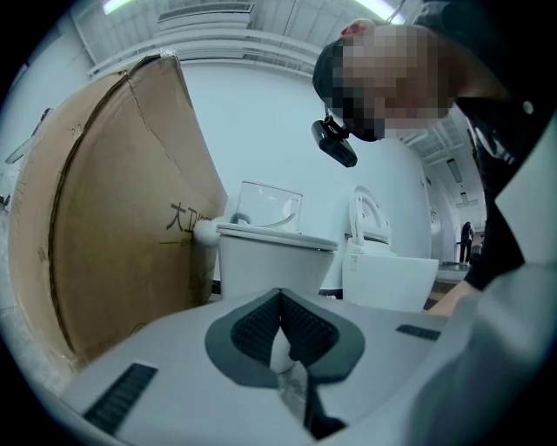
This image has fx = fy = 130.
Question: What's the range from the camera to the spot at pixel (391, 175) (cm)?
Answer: Roughly 134.8 cm.

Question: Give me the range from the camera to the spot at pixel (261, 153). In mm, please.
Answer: About 950 mm.

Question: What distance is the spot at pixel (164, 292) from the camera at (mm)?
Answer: It's about 240 mm away.

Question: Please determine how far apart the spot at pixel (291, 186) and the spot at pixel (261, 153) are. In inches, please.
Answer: About 14.0 in, straight-line.

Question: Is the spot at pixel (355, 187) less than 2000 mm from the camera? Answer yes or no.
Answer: Yes.

